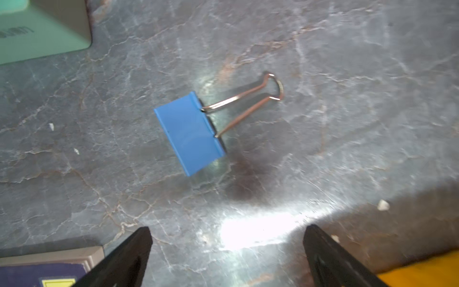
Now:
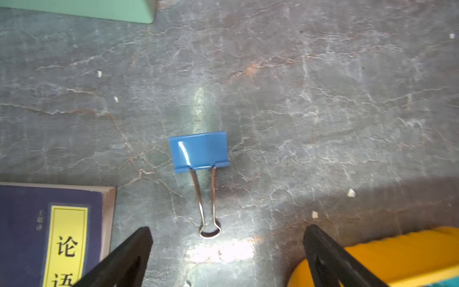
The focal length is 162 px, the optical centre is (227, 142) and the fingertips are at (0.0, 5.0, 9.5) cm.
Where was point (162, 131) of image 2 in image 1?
[134, 176]
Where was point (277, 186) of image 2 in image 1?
[282, 214]
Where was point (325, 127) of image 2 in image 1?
[338, 126]
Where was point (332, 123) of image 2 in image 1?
[348, 118]
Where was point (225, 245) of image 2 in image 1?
out of view
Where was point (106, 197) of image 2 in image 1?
[90, 265]
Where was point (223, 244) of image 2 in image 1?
out of view
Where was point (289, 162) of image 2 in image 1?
[293, 183]
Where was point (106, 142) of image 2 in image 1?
[80, 201]
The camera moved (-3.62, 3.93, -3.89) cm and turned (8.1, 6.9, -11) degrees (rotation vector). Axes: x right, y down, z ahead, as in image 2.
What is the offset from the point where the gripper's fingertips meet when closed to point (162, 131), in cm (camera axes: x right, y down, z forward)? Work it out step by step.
Same point in image 1: (134, 176)
Lens distortion: small
Without the rotation = (134, 176) rotated by (-8.1, -6.9, 11) degrees = (94, 182)
Parallax in x = 94 - 162 = -68 px
Pixels from centre = 94 - 227 = -133 px
Depth = (focal length * move right - pixels from centre * move ahead) / parallax = (162 * (-3.62) - (-133) * (-3.89)) / (-68) = (-586.44 - 517.37) / (-68) = -1103.81 / (-68) = 16.2 cm
Right of the camera = (x - centre x) * depth / focal length = (162 - 227) * 16.2 / 162 = -6.5 cm
Down from the camera = (y - centre y) * depth / focal length = (131 - 142) * 16.2 / 162 = -1.1 cm
Offset = (right, down, depth) - fingertips = (-6.5, -1.1, 16.2) - (0.0, 5.0, 9.5) = (-6.5, -6.1, 6.7) cm
If I closed now, would that point be between the fingertips? no
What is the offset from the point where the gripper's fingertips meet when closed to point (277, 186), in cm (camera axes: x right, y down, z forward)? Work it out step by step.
Same point in image 1: (282, 214)
Lens distortion: small
Without the rotation = (282, 214) rotated by (-8.1, -6.9, 11) degrees = (247, 249)
Parallax in y = 249 - 186 = 63 px
Pixels from centre = 249 - 142 = 107 px
Depth = (focal length * move down - pixels from centre * move ahead) / parallax = (162 * 3.93 - 107 * (-3.89)) / 63 = (636.66 - (-416.23)) / 63 = 1052.89 / 63 = 16.7 cm
Right of the camera ≈ 5.2 cm
Down from the camera ≈ 4.3 cm
Offset = (right, down, depth) - fingertips = (5.2, 4.3, 16.7) - (0.0, 5.0, 9.5) = (5.2, -0.7, 7.2) cm
If I closed now, would that point be between the fingertips? no
